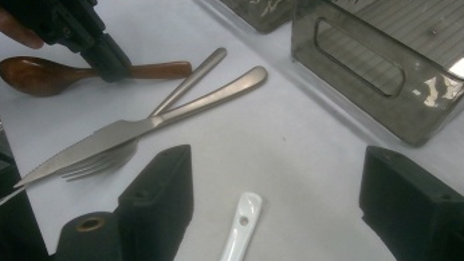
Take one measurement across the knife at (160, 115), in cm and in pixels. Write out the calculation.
Real size ≈ 21.7 cm
Opposite edges: (36, 167), (266, 71)
Apparent size = √((266 - 36)² + (167 - 71)²) = 249 px
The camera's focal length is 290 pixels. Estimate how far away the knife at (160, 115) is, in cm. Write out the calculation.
Depth = focal length × real size / apparent size = 290 × 21.7 / 249 = 25.3 cm
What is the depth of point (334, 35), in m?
0.299
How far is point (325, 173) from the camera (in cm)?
22.4
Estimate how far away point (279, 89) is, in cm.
27.2
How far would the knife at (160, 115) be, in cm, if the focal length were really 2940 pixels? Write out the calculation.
Depth = focal length × real size / apparent size = 2940 × 21.7 / 249 = 256.2 cm
